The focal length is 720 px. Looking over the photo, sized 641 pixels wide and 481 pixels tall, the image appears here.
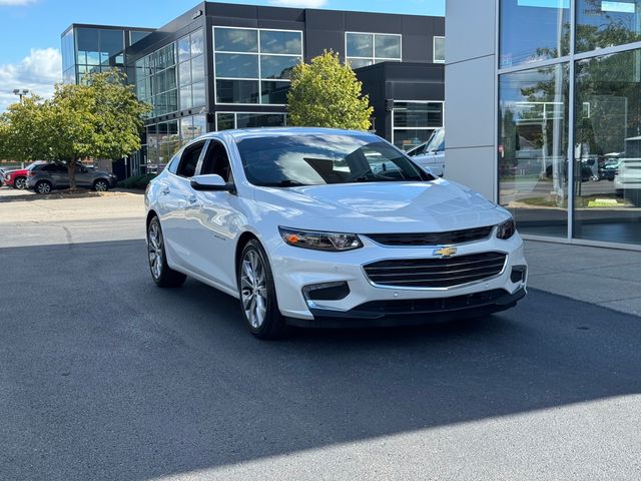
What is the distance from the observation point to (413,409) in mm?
4215

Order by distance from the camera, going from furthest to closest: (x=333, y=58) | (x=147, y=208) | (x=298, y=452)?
(x=333, y=58), (x=147, y=208), (x=298, y=452)

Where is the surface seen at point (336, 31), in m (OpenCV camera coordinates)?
(0.74, -9.91, 34.00)

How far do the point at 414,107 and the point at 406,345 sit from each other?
27.4 m

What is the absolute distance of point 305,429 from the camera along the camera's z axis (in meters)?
3.95

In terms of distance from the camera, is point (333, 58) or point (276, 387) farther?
point (333, 58)

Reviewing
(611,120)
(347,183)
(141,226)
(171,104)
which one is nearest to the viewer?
(347,183)

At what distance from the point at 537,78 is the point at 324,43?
74.3 feet

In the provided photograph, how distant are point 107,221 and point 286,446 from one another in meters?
16.2

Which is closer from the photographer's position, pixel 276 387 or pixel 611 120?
pixel 276 387

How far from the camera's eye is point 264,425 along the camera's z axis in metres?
4.01

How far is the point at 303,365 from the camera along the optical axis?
16.7 feet

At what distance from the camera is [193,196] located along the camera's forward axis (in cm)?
702

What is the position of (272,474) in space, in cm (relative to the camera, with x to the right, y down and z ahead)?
(-23, 112, 342)

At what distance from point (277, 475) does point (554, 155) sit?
32.0ft

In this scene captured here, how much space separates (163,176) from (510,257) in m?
4.42

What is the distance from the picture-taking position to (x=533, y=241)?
1210 centimetres

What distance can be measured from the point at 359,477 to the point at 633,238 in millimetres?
8605

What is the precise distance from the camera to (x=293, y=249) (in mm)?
5207

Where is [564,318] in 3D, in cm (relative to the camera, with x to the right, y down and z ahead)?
(218, 69, 641)

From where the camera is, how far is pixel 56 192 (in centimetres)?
3462

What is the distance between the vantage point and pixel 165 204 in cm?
782

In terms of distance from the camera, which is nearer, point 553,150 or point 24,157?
point 553,150
